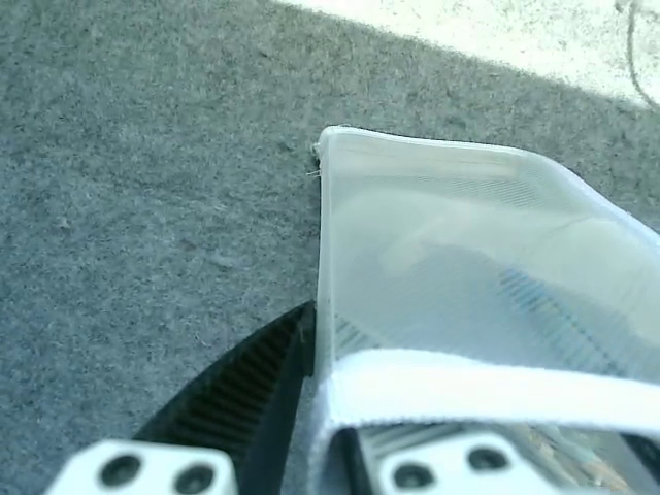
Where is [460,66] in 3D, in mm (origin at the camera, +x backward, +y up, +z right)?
(-269, 105, 75)

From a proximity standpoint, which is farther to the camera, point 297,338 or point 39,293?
point 39,293

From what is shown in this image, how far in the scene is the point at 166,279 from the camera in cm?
27.4

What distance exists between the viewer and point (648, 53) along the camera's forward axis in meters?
0.268

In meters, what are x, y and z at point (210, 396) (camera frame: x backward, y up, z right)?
(-0.099, -0.031, -0.025)

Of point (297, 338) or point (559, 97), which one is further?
point (559, 97)

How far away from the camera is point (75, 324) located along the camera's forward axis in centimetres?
27.6

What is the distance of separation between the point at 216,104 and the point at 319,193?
0.258 feet

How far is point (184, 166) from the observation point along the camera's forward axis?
272 mm

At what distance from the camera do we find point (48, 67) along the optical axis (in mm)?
270

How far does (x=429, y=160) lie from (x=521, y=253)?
6.9 centimetres

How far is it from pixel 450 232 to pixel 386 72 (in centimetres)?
10.0

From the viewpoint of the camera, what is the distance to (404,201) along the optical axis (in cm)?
25.4

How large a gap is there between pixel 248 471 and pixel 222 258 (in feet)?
0.657

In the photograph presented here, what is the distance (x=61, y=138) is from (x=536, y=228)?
0.895 feet

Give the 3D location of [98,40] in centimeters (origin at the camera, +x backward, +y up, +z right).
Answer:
(-27.0, 12.0, -13.3)

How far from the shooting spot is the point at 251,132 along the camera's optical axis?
271mm

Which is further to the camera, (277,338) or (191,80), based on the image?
(191,80)

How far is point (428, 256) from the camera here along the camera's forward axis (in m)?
0.244

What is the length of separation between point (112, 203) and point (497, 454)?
0.256 m

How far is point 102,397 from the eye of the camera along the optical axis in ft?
0.908
